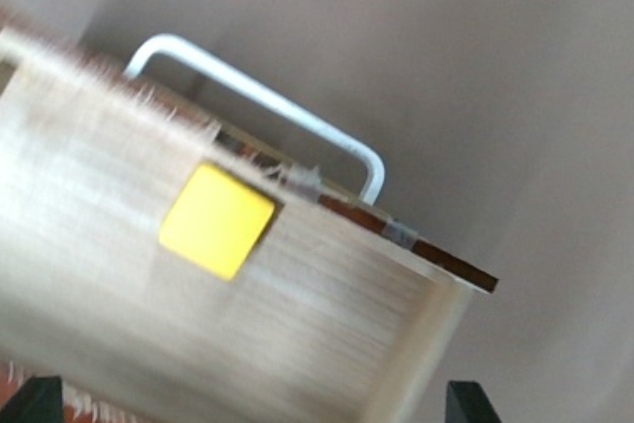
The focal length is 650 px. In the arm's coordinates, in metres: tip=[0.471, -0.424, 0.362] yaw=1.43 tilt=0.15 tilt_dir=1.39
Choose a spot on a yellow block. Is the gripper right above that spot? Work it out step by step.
Yellow block: pixel (218, 217)
Where the gripper would land: (225, 220)
Offset right in the picture ≈ -0.003 m
Offset up in the picture ≈ 0.002 m
Picture right, in the arm's axes = (cos(yaw), sin(yaw)) = (cos(1.43), sin(1.43)) = (0.140, 0.990)
Picture up, in the arm's axes = (-sin(yaw), cos(yaw)) = (-0.990, 0.140)
Move = offset right × picture right + offset up × picture up = -0.003 × (0.140, 0.990) + 0.002 × (-0.990, 0.140) = (-0.002, -0.003) m
Goal = tip + move = (0.471, -0.424) + (-0.002, -0.003) = (0.469, -0.427) m
Distance to move = √((-0.002)² + (-0.003)²) = 0.004 m
Lined up (within 0.02 m)? 0.004 < 0.02, so yes
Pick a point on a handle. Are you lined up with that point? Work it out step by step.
Handle: pixel (170, 46)
Where the gripper would land: (225, 220)
Offset right in the picture ≈ -0.034 m
Offset up in the picture ≈ 0.112 m
Picture right, in the arm's axes = (cos(yaw), sin(yaw)) = (cos(1.43), sin(1.43)) = (0.140, 0.990)
Picture up, in the arm's axes = (-sin(yaw), cos(yaw)) = (-0.990, 0.140)
Move = offset right × picture right + offset up × picture up = -0.034 × (0.140, 0.990) + 0.112 × (-0.990, 0.140) = (-0.116, -0.018) m
Goal = tip + move = (0.471, -0.424) + (-0.116, -0.018) = (0.355, -0.442) m
Distance to move = √((-0.116)² + (-0.018)²) = 0.117 m
Lined up (within 0.02 m)? 0.117 ≥ 0.02, so no
